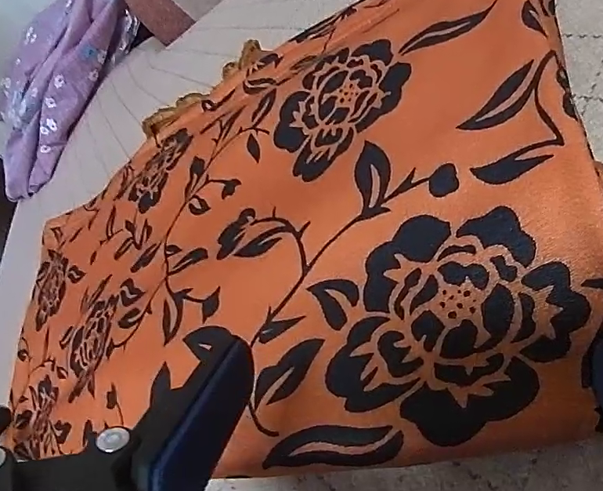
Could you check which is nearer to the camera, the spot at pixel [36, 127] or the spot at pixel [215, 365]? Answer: spot at pixel [215, 365]
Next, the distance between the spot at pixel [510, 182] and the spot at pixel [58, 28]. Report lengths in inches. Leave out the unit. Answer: 38.8
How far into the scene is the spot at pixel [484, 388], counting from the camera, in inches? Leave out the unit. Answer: 4.5
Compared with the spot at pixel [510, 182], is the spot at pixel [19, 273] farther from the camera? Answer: yes
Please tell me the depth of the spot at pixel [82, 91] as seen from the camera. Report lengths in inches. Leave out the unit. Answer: 29.3
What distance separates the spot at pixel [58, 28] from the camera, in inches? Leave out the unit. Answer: 32.5
